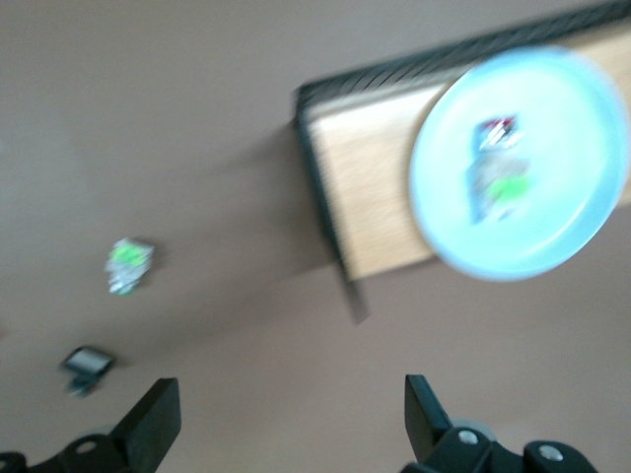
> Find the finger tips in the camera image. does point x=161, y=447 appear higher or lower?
Lower
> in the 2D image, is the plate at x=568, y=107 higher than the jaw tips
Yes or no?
Yes
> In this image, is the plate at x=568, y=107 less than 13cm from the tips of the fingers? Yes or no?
No
